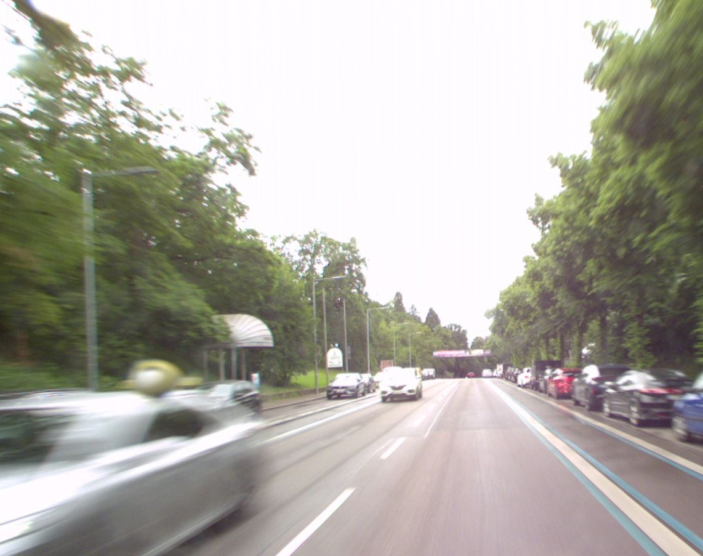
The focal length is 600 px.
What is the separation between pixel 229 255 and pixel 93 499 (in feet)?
110

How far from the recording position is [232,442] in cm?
629

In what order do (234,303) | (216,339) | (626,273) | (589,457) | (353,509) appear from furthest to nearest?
1. (234,303)
2. (216,339)
3. (626,273)
4. (589,457)
5. (353,509)

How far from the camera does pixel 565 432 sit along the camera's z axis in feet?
41.5

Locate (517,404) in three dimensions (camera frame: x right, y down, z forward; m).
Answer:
(6.56, 4.87, 22.54)

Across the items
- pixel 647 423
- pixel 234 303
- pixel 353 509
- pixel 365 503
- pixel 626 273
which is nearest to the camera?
pixel 353 509

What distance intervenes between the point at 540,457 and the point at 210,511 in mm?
5595

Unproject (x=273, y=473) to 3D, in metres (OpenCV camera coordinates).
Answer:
(-0.90, 2.31, 7.25)

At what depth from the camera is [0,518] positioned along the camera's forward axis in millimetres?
3925

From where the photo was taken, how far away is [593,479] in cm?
718

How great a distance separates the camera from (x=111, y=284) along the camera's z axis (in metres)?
31.0

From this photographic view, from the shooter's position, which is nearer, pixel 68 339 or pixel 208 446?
pixel 208 446

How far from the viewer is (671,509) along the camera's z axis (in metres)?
5.44

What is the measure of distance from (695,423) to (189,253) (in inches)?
1220

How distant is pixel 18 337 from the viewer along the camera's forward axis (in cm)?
2299

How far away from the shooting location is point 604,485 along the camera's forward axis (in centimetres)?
674

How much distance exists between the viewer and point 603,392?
17972 mm

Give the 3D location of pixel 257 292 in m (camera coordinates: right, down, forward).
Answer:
(-5.11, 0.96, 36.94)

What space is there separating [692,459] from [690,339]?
30.2 meters

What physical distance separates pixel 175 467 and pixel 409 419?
44.2 ft

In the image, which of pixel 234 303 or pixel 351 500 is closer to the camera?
pixel 351 500

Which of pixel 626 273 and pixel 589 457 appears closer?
pixel 589 457

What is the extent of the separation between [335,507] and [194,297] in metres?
23.8
